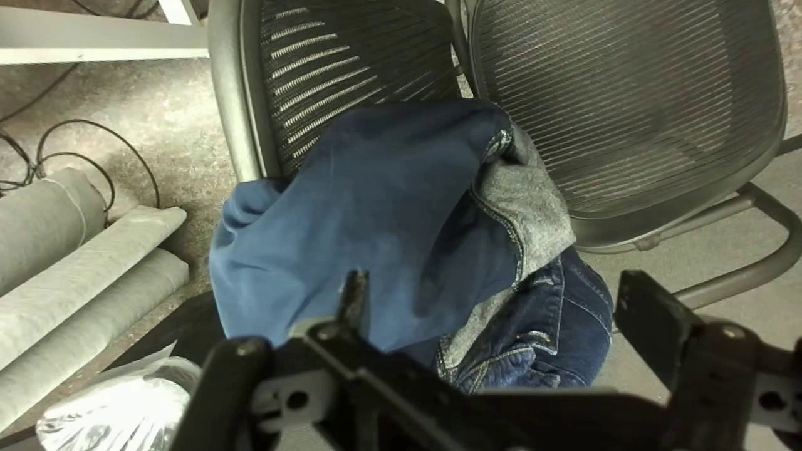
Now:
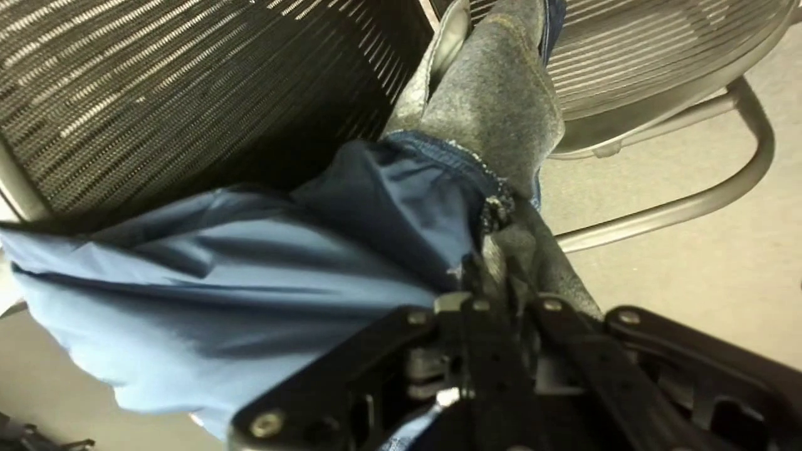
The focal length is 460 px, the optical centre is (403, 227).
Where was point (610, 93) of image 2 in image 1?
[640, 196]
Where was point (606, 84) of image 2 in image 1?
[634, 190]
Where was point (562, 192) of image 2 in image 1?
hidden
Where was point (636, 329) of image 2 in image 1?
on the gripper
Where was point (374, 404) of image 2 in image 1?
on the gripper
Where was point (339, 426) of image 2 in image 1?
on the gripper
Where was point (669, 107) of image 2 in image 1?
[695, 204]
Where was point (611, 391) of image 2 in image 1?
on the gripper
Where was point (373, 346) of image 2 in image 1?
on the gripper
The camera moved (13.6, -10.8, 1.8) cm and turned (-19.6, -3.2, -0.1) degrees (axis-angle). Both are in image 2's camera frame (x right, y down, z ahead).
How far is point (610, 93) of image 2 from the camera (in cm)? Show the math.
Match in image 1: (640, 196)
Lens distortion: small
With the camera's turn undone = (640, 196) rotated by (19.6, 3.2, 0.1) degrees = (697, 24)
Parallax in x = 697 − 610 = 87 px
Pixels from centre = 697 − 403 = 294 px
Depth = (focal length × move right − pixels from centre × move ahead) ÷ parallax = (460 × 13.6 − 294 × 1.8) ÷ 87 = (6256 − 529.2) ÷ 87 = 5726.8 ÷ 87 = 65.8 cm
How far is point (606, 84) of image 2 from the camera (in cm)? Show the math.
Match in image 1: (634, 190)
Lens distortion: small
With the camera's turn undone = (634, 190) rotated by (19.6, 3.2, 0.1) degrees = (691, 17)
Parallax in x = 691 − 606 = 85 px
Pixels from centre = 691 − 403 = 288 px
Depth = (focal length × move right − pixels from centre × move ahead) ÷ parallax = (460 × 13.6 − 288 × 1.8) ÷ 85 = (6256 − 518.4) ÷ 85 = 5737.6 ÷ 85 = 67.5 cm
